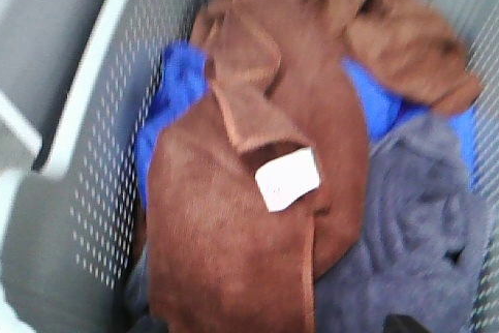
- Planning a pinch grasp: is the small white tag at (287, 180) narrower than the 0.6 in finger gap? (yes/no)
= No
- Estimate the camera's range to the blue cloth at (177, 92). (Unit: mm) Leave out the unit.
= 375
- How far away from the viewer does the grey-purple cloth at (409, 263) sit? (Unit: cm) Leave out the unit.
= 32
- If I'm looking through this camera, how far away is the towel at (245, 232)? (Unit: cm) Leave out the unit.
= 30
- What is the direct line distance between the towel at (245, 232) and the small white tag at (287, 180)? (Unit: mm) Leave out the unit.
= 41
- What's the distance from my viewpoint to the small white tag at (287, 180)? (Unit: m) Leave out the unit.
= 0.29
